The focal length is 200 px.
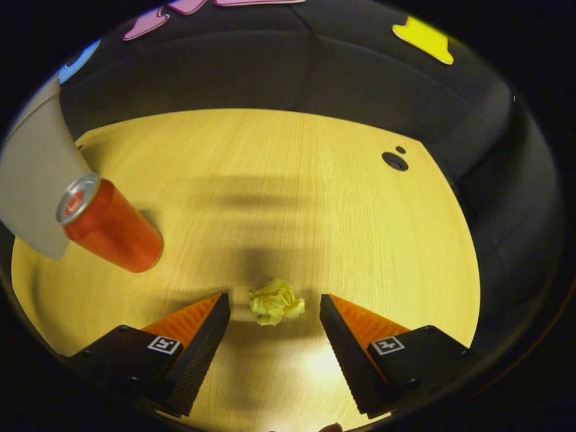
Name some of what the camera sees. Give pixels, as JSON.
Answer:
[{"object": "crumpled paper", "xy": [275, 302]}]

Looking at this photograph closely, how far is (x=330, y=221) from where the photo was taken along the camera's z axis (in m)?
0.208

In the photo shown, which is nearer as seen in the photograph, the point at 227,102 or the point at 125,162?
the point at 125,162

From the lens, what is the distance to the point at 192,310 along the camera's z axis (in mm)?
103

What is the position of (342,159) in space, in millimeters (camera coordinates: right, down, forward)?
(86, -100, 281)

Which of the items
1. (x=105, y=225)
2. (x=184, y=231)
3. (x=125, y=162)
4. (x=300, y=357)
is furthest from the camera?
(x=125, y=162)

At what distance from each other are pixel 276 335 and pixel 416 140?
1.841ft

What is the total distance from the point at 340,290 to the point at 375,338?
0.294ft

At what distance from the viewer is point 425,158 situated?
0.346m

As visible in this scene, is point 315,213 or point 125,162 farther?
point 125,162

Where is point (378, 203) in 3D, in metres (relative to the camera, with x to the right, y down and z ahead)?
(0.120, -0.019, 0.234)

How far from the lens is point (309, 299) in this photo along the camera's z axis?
0.514ft

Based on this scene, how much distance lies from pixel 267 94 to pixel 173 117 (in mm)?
225

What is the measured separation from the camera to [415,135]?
38.1 centimetres

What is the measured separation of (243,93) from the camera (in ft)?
1.066

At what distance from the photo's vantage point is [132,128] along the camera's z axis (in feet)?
1.014

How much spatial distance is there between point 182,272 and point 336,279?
148mm

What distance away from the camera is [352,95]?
314mm
